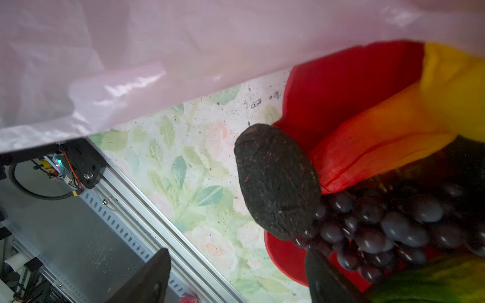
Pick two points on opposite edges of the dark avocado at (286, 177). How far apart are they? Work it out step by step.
Real size ~ 5.0 cm
Opposite edges: (241, 192), (314, 169)
Size in pixels = sqrt((314 - 241)**2 + (192 - 169)**2) = 77 px
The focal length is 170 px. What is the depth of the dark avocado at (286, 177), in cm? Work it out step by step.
Distance = focal length * real size / size in pixels = 170 * 5.0 / 77 = 11.0 cm
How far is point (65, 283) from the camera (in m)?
0.484
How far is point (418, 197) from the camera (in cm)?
12.0
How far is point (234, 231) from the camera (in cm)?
24.0
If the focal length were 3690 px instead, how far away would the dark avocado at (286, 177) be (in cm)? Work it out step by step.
Distance = focal length * real size / size in pixels = 3690 * 5.0 / 77 = 239.6 cm
